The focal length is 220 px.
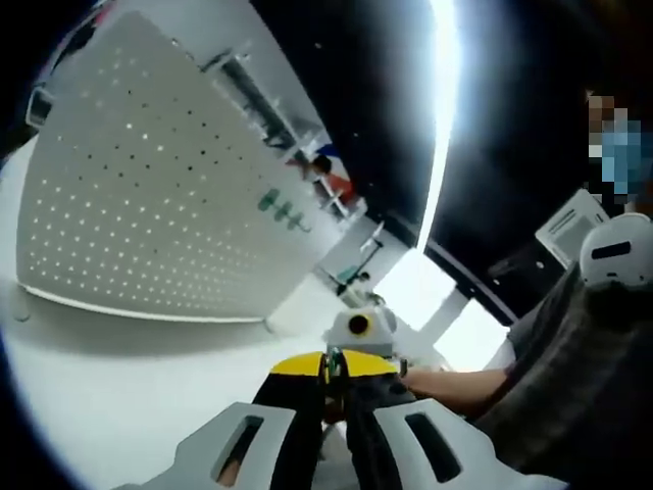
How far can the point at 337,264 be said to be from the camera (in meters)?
5.438

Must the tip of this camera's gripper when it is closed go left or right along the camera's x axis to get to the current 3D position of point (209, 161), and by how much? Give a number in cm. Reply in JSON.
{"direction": "left", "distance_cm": 15.1}

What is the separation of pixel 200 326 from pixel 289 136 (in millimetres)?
2780

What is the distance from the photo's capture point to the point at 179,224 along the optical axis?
0.826 feet

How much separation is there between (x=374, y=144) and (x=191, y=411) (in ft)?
12.056

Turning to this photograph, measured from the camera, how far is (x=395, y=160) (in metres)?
3.238

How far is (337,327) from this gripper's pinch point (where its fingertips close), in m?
0.127

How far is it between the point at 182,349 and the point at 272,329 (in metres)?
0.374

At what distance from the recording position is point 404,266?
5.370 meters

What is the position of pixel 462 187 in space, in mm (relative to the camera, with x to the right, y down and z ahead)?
(1941, -904, 2634)

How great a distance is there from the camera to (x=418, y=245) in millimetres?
5103

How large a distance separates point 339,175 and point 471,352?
17.622 feet

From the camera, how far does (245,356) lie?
0.442 metres

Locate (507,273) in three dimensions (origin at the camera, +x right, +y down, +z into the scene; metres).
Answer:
(3.394, 0.447, 3.079)

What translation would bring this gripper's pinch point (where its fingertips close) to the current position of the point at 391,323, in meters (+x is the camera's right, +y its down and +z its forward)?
(0.083, 0.044, 0.137)

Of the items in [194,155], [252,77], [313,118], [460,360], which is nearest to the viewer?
[194,155]

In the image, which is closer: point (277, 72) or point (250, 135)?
point (250, 135)

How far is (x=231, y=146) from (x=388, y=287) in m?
5.428

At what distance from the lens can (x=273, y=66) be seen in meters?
2.011

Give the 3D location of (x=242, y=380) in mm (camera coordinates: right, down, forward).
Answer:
(-180, 271, 365)

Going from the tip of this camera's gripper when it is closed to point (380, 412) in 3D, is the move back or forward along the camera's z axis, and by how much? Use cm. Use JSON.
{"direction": "back", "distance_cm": 7.4}

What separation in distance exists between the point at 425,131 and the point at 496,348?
17.651ft

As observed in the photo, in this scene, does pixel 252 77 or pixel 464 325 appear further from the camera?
pixel 464 325

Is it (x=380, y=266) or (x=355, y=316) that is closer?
(x=355, y=316)

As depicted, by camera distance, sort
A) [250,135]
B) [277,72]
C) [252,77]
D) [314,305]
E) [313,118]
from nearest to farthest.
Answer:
[250,135] → [314,305] → [252,77] → [277,72] → [313,118]

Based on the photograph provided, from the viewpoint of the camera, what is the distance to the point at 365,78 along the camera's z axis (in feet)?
6.642

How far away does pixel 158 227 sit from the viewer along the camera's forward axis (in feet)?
0.745
